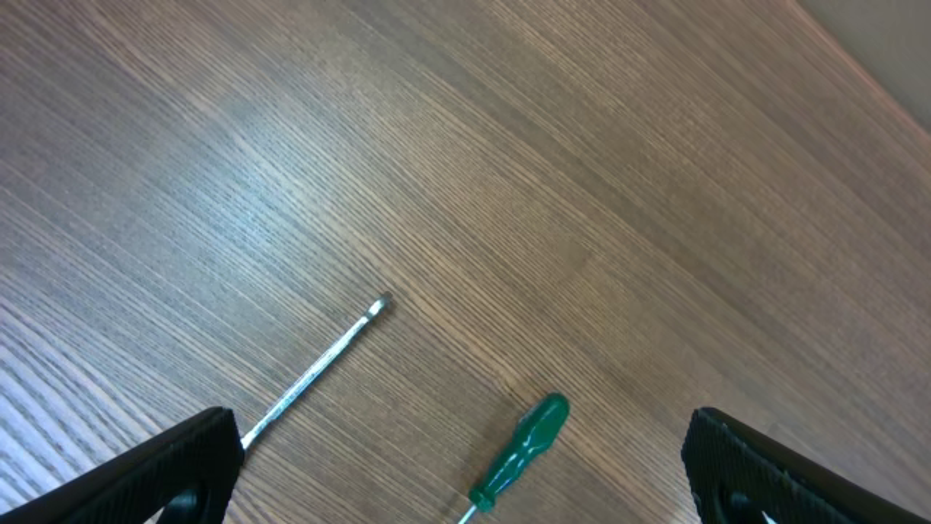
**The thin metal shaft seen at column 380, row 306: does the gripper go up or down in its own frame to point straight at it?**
down

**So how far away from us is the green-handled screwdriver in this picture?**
about 254 mm

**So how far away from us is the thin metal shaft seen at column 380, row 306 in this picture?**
about 259 mm

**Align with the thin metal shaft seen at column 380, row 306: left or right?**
left

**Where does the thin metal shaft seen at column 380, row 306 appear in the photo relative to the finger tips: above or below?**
above

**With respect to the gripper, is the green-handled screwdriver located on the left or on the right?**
right

